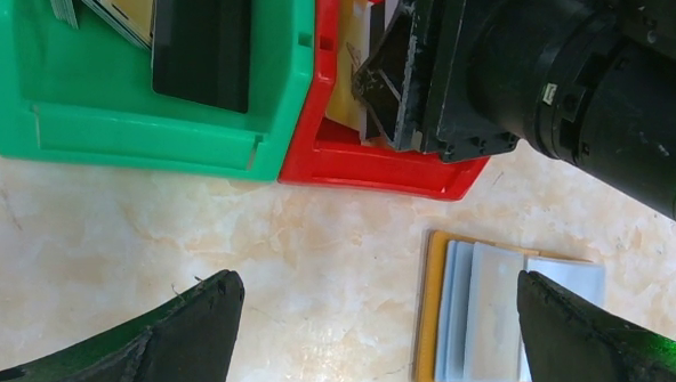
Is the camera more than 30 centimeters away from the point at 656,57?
Nope.
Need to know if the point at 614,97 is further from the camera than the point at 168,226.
Nope.
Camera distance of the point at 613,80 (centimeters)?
That's 14.8 centimeters.
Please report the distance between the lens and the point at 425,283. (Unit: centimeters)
Looks like 31.9 centimeters.
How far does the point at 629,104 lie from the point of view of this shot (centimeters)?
It's roughly 14.3 centimeters from the lens.
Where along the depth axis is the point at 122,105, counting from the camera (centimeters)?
The camera is 26.1 centimeters from the point at 122,105.
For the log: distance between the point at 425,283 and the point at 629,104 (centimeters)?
~19.9 centimeters
